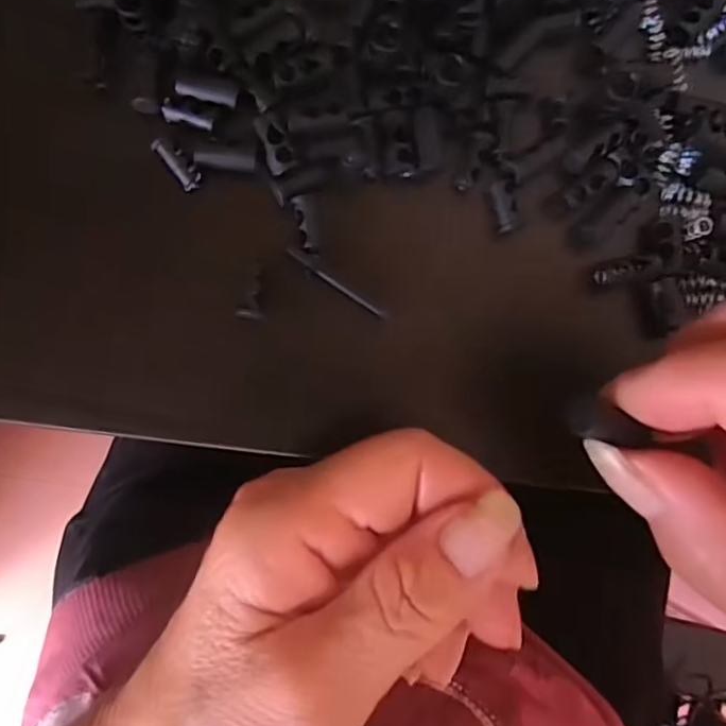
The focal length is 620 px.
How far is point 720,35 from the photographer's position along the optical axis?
209 mm

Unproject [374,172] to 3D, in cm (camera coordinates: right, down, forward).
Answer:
(0.3, -5.8, 18.9)

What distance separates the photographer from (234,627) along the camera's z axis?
13.8cm

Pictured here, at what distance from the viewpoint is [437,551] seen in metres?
0.140

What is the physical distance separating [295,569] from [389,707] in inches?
6.46

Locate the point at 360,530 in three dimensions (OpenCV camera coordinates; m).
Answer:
(-0.001, 0.039, 0.145)

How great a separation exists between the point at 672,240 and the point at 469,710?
21.6 cm

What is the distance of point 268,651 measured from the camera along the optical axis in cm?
13.4

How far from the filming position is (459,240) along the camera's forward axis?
0.206 meters

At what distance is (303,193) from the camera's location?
184mm

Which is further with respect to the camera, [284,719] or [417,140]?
[417,140]

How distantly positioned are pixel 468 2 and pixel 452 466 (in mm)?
131

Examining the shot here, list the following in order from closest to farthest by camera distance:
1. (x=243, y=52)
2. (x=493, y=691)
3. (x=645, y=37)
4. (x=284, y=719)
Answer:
(x=284, y=719), (x=243, y=52), (x=645, y=37), (x=493, y=691)

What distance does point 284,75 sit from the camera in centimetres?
18.2

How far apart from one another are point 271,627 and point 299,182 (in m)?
0.123

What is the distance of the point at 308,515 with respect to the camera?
14.1 centimetres

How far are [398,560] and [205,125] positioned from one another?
0.132m

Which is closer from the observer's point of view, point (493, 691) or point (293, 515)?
point (293, 515)

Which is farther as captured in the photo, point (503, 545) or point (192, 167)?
point (192, 167)

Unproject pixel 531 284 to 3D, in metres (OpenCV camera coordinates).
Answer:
(0.055, -0.026, 0.209)

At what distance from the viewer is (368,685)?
132mm

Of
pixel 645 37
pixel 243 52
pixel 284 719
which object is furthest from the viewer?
pixel 645 37

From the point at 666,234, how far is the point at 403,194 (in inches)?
3.17
